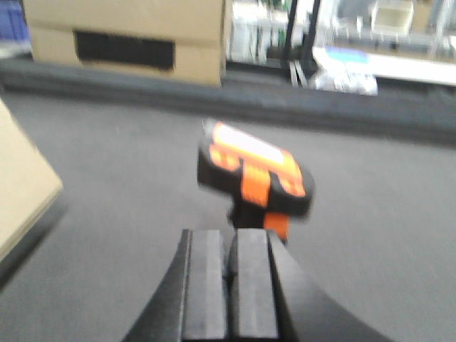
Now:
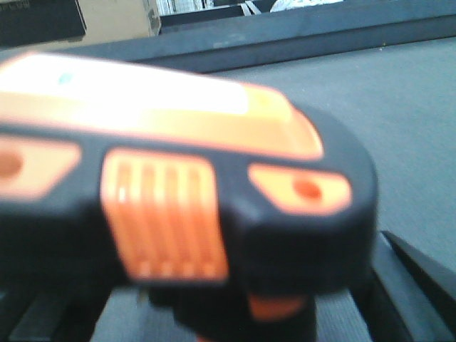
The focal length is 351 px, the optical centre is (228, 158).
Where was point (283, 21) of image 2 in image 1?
[317, 99]
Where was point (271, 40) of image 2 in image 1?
[305, 111]
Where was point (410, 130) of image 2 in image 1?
[379, 201]
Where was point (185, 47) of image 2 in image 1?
[242, 99]
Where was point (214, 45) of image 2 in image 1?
[263, 104]
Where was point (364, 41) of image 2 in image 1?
[375, 130]
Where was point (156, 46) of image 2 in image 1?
[221, 93]
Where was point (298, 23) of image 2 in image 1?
[328, 105]
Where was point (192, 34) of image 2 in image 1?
[249, 92]
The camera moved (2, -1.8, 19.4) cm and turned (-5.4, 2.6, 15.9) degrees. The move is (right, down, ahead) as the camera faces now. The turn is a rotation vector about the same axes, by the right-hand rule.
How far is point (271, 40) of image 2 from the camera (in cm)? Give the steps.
Same point in image 1: (305, 111)
Lens distortion: small
Without the rotation = (305, 111) rotated by (5.4, -2.6, -15.9) degrees = (269, 60)
Disparity in y = 60 - 40 = 20 px
Pixels from centre = 60 - 158 = -98 px
Depth = (focal length * move down - pixels from centre * move ahead) / disparity = (351 * (-1.8) - (-98) * 19.4) / 20 = (-631.8 - (-1901.2)) / 20 = 1269.4 / 20 = 63.5 cm
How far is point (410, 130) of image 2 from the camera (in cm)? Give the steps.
Same point in image 1: (379, 201)
Lens distortion: small
Without the rotation = (379, 201) rotated by (5.4, -2.6, -15.9) degrees = (362, 128)
Disparity in x = 362 - 410 = -48 px
Pixels from centre = 362 - 228 = 134 px
Depth = (focal length * move right - pixels from centre * move ahead) / disparity = (351 * 2 - 134 * 19.4) / (-48) = (702 - 2599.6) / (-48) = -1897.6 / (-48) = 39.5 cm
